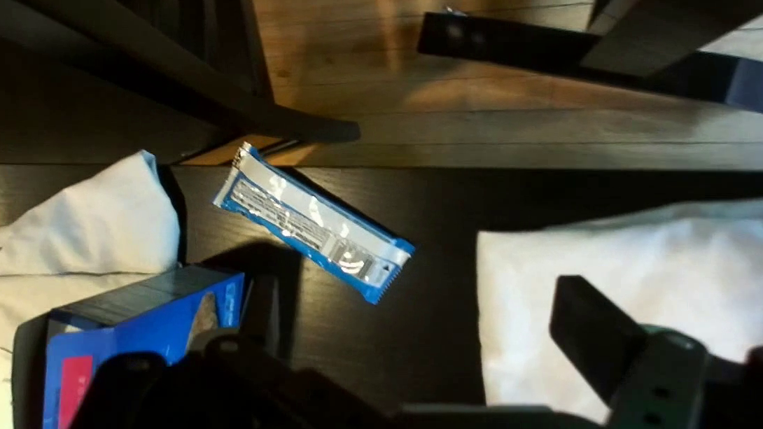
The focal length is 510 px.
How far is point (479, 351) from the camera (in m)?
0.349
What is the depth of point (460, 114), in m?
1.063
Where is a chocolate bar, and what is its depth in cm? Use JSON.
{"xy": [313, 224], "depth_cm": 36.2}
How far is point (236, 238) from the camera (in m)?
0.394
